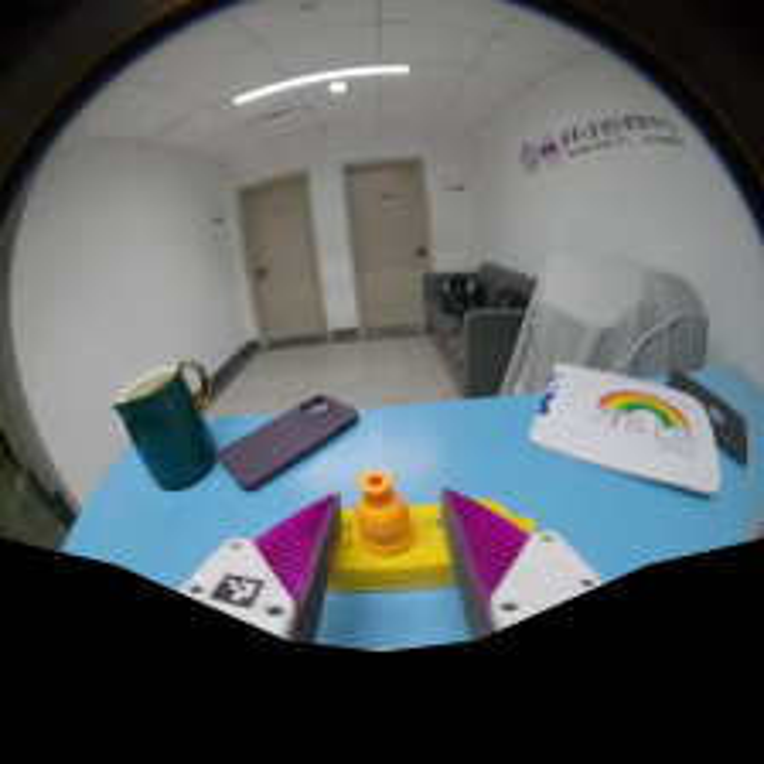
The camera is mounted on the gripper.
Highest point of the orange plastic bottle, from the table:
8.6 centimetres
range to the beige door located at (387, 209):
297.8 centimetres
